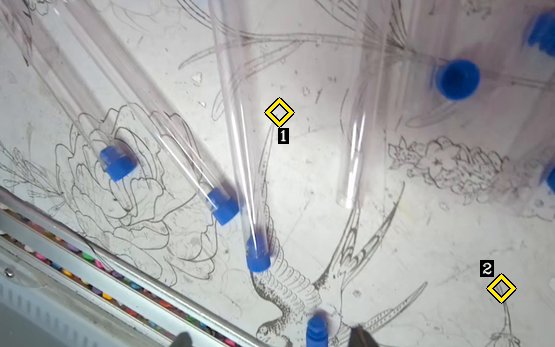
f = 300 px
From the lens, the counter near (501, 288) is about 17.4 cm away.
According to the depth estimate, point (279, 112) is 17.2 cm from the camera.
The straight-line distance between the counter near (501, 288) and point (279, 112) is 15.8 cm.
